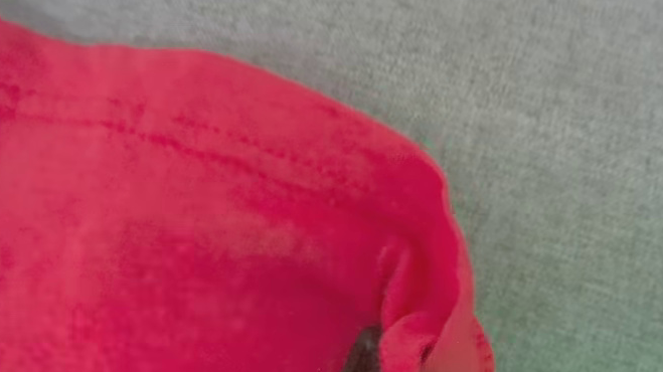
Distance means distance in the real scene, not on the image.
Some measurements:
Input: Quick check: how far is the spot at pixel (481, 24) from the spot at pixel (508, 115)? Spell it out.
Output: three centimetres
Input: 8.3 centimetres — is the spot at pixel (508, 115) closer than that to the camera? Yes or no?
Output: no
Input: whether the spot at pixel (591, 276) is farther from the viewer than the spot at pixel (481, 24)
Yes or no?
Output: no
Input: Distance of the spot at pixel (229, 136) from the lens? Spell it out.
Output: eleven centimetres
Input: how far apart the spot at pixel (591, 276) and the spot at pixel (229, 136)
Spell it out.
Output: nine centimetres
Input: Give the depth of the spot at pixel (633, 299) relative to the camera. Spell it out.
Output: eleven centimetres
